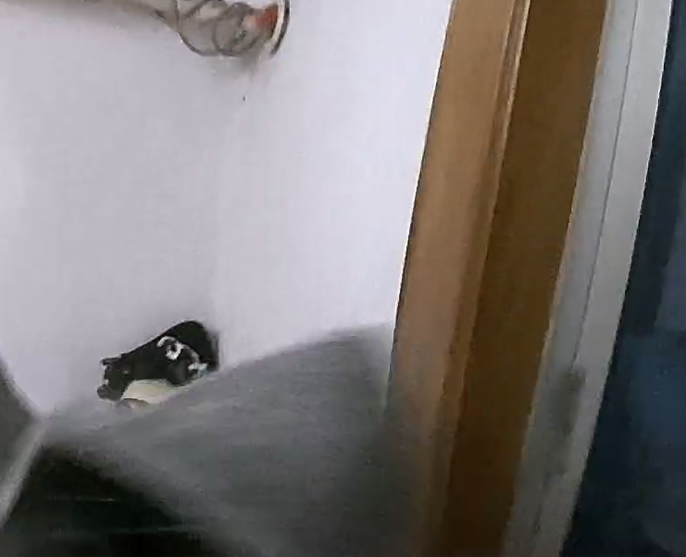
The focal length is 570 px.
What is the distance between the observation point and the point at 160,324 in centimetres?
118.0

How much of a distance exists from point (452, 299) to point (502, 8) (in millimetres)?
242

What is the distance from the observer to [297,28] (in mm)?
898

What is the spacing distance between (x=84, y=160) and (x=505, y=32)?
90.4 cm

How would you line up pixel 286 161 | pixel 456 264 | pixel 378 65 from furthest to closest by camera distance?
pixel 286 161
pixel 378 65
pixel 456 264

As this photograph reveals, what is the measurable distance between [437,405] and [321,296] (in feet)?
0.946

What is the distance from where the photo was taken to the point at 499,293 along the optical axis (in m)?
0.471

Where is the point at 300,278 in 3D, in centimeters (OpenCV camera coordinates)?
(-6.0, 0.0, 79.9)

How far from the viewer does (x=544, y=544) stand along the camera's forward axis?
53.0 cm

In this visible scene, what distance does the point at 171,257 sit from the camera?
115.6 cm

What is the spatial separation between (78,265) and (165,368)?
0.882 feet

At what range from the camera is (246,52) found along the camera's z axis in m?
1.056

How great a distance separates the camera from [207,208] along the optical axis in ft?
3.794

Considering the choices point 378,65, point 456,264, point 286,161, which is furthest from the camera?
point 286,161

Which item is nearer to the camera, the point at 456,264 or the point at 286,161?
the point at 456,264

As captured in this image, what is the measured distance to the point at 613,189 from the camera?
0.455 metres

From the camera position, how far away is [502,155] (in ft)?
1.427

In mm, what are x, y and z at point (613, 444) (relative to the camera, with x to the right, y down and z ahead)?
(238, 162, 472)

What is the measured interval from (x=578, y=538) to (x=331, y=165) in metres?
0.528

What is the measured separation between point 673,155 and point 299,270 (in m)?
0.520

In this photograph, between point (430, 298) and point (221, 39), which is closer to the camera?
point (430, 298)

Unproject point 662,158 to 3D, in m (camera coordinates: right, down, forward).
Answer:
(0.271, -0.100, 0.426)

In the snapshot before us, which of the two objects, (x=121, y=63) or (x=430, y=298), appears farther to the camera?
(x=121, y=63)
